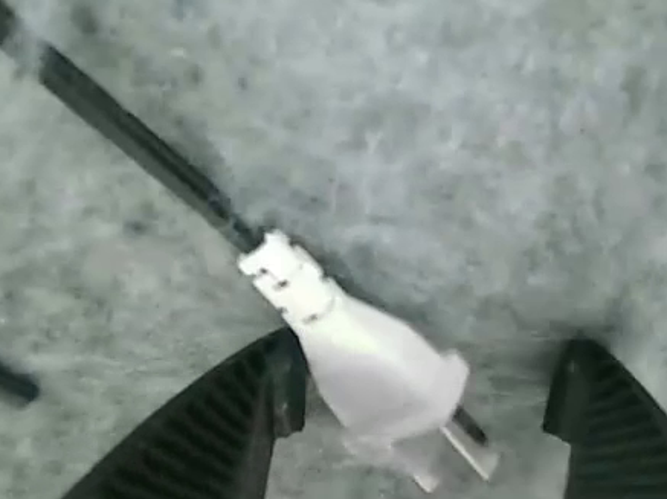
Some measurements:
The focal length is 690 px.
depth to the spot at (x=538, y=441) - 14 cm.
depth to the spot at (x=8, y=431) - 13 cm.
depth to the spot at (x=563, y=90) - 11 cm.
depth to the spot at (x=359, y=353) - 11 cm.
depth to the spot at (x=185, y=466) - 9 cm.
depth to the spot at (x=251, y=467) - 10 cm.
